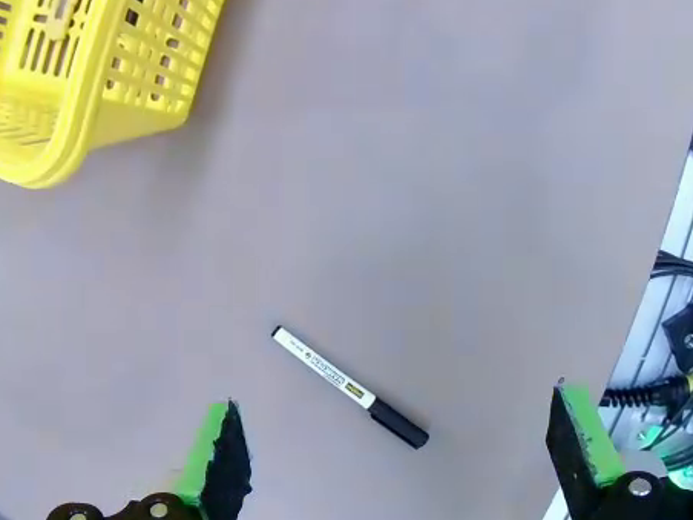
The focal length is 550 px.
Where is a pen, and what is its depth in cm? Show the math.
Pixel: (316, 362)
Edges: (273, 332), (423, 443)
Size in pixels = √((423 − 273)² + (443 − 332)²) = 187 px
Physical size ≈ 13.6 cm
Distance from the camera = focal length × physical size ÷ size in pixels = 550 × 13.6 ÷ 187 = 40.0 cm
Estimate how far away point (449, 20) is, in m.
0.36
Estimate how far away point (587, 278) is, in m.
0.38
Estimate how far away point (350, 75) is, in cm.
37.0
